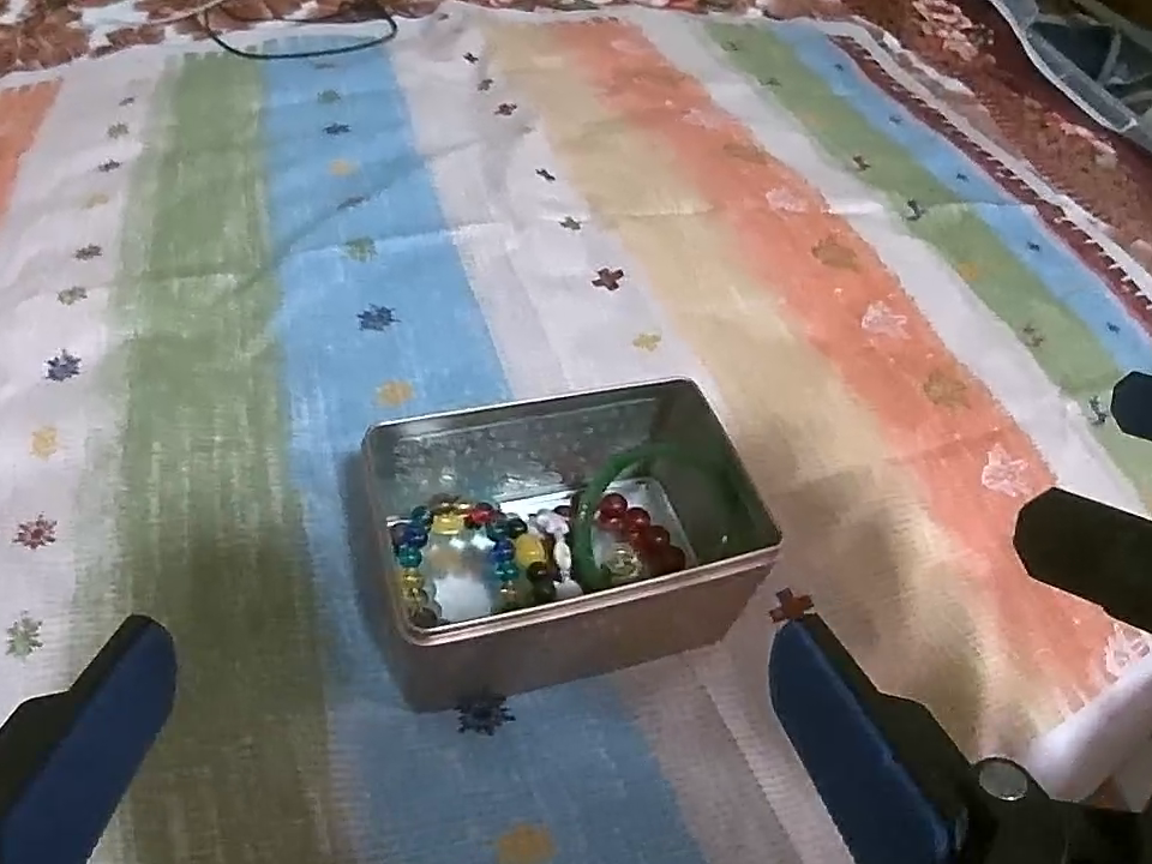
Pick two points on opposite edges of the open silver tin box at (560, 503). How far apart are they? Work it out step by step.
Real size ≈ 11.1 cm
Edge pixels: (545, 399), (587, 677)
Apparent size = sqrt((587 - 545)^2 + (677 - 399)^2) = 281 px
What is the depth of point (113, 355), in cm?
38.4
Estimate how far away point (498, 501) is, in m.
0.329
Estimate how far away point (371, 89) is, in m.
0.600
